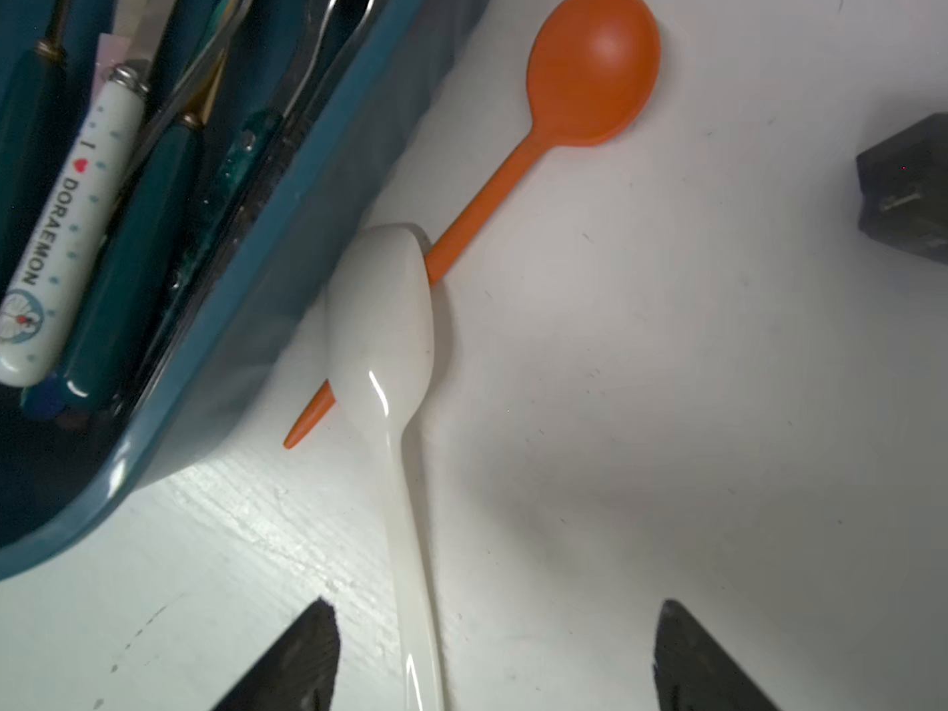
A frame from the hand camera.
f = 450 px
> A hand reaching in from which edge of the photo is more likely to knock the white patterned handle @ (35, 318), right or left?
left
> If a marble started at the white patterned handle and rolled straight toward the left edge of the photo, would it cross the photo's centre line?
no
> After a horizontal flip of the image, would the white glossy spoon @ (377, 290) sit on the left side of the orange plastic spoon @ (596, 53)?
no
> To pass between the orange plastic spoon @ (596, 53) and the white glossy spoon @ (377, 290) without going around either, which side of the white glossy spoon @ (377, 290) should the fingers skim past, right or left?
right
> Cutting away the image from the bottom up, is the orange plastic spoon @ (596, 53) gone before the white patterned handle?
no
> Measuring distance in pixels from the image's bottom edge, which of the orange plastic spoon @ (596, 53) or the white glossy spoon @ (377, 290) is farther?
the orange plastic spoon
